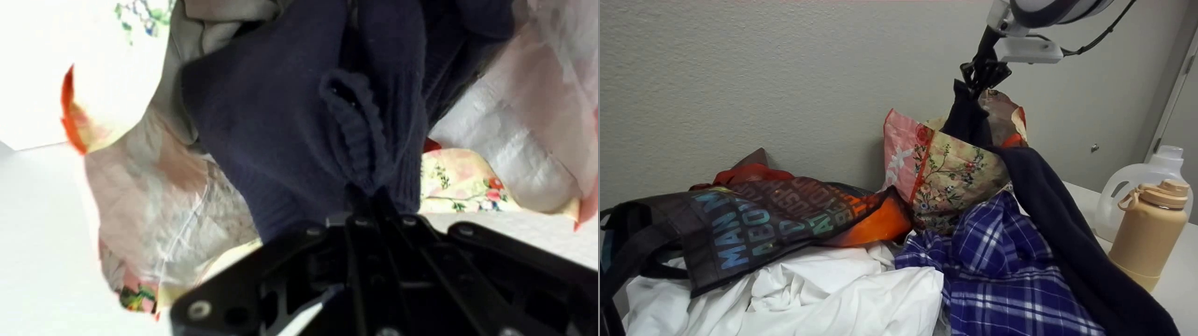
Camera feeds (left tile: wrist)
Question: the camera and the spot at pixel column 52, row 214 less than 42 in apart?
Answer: yes

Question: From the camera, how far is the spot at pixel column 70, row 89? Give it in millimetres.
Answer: Its depth is about 229 mm.

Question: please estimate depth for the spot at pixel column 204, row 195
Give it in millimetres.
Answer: 389 mm or so.

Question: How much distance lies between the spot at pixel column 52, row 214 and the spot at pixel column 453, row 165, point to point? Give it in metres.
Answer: Roughly 0.672 m.

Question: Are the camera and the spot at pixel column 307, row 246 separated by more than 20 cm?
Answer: no

